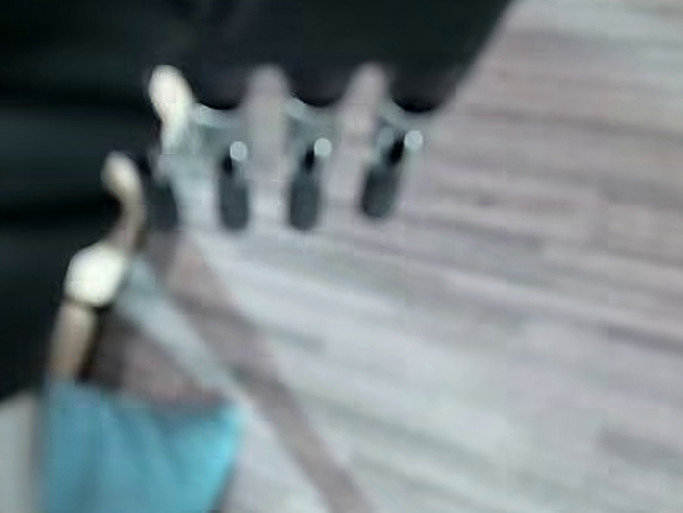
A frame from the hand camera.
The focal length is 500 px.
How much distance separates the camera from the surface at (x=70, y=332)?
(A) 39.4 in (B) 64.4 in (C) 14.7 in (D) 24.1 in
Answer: D
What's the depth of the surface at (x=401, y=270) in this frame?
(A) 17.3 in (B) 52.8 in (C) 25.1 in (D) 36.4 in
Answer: C
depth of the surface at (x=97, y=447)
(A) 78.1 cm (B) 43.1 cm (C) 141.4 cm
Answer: B
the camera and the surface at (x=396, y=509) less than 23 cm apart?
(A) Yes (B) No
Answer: B
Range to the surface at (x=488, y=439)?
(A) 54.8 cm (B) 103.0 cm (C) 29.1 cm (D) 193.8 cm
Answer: A
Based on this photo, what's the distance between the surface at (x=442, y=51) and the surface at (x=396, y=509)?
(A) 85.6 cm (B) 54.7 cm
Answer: B
